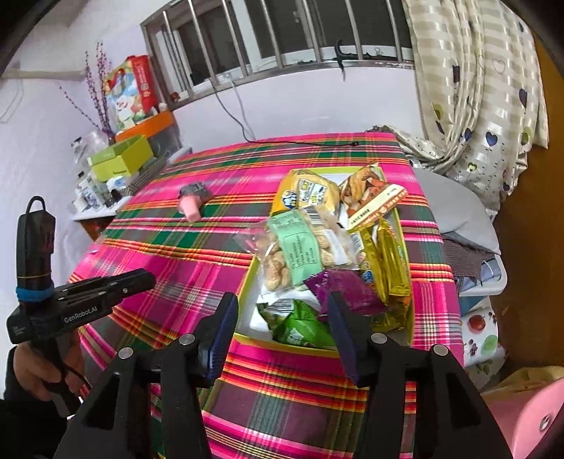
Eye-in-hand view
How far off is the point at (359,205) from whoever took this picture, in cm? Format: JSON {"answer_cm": 24.8}
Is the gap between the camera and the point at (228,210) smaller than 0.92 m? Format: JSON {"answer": true}
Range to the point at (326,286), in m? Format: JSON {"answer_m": 0.183}
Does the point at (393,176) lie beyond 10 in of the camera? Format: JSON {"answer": true}
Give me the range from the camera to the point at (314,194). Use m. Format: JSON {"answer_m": 0.267}
